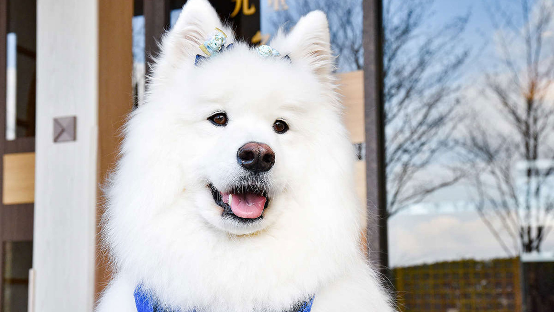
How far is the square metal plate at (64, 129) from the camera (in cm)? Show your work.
Endpoints: (64, 116), (64, 142)
Real size ≈ 17.7 cm
Size in pixels = 142 - 116 = 26 px
Focal length ≈ 520 px
Distance = focal length · real size / size in pixels = 520 · 17.7 / 26 = 354.0 cm
